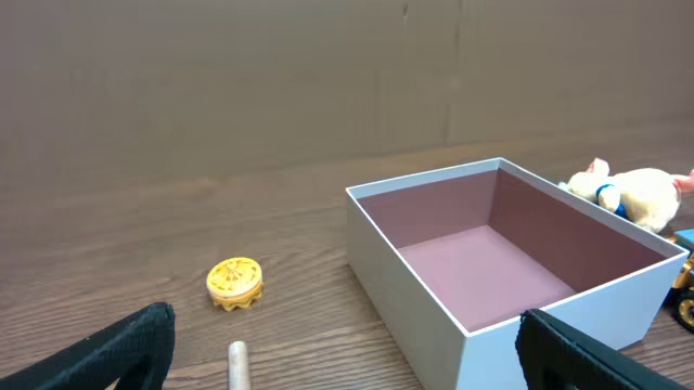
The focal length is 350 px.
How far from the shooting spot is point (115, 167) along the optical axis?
0.47m

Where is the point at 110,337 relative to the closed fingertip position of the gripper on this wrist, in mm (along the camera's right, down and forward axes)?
(-48, -5, -24)

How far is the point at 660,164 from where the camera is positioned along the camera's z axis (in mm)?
435

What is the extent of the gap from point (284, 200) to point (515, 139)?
340 millimetres

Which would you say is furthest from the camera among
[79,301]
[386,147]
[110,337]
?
[386,147]

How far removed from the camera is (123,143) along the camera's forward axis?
20.95 inches

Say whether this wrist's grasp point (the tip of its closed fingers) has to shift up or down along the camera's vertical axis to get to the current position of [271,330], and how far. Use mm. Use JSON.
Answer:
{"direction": "down", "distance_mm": 70}

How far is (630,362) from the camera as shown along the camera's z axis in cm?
6.5

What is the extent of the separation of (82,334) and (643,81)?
87.9cm

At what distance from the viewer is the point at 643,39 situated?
585 mm

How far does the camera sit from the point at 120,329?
0.244 feet

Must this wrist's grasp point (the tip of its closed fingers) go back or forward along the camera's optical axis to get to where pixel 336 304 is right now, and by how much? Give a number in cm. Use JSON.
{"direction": "forward", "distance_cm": 19.0}

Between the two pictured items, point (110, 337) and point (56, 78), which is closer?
point (110, 337)

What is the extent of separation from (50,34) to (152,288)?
43.7 centimetres

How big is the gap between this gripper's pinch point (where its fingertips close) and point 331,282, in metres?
0.21

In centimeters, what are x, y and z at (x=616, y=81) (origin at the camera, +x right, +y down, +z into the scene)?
(47.8, -20.4, 62.4)

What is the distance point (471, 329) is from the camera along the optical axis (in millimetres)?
262

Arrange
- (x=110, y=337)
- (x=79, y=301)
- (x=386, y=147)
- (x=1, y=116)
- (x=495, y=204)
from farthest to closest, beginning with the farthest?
(x=1, y=116) > (x=386, y=147) > (x=495, y=204) > (x=79, y=301) > (x=110, y=337)

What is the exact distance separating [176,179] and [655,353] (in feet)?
1.62

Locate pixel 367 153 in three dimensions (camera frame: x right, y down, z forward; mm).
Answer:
(24, -58, 485)

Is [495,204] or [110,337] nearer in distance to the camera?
[110,337]

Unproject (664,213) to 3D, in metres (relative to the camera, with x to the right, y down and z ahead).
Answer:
(0.265, 0.016, 0.293)

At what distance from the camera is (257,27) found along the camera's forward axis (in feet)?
1.68

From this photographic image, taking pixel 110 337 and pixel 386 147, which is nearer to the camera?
pixel 110 337

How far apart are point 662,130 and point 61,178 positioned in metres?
0.84

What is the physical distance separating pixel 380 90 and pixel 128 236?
419 mm

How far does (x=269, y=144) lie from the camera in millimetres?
514
